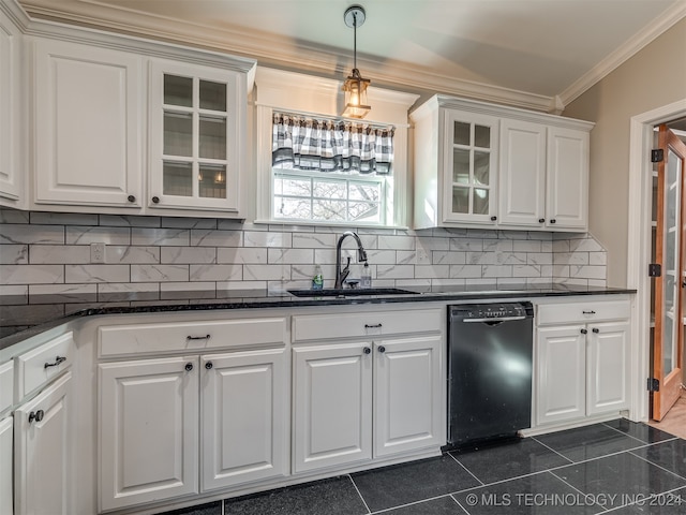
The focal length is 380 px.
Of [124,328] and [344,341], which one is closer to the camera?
[124,328]

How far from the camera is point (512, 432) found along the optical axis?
2365 mm

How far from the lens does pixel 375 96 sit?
2689 millimetres

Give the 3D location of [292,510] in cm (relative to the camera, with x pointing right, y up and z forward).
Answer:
(-24, -117, 175)

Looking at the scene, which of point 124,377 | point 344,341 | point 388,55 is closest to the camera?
point 124,377

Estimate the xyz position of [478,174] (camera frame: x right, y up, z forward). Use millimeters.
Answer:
(967, 592, 2693)

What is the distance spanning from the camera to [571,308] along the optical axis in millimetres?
2504

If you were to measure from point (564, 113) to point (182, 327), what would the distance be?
3.45 metres

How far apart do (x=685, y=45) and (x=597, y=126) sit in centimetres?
66

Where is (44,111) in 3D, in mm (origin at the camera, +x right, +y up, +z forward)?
(-1410, 691, 1784)

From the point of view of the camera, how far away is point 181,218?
7.48ft

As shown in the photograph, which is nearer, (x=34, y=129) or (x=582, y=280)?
(x=34, y=129)

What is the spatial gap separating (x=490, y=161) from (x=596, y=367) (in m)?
1.60

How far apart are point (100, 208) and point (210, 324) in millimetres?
838

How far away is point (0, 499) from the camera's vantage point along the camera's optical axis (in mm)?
1065

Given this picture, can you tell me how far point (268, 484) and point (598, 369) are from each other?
7.45 ft

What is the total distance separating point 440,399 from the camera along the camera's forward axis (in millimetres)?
2156

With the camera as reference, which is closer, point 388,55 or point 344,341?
point 344,341

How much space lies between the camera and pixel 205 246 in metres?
2.33

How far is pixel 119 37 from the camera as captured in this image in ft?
6.12

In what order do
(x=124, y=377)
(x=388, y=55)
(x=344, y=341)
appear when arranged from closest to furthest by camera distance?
(x=124, y=377)
(x=344, y=341)
(x=388, y=55)

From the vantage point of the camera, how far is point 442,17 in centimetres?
237

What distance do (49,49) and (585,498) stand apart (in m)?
3.33
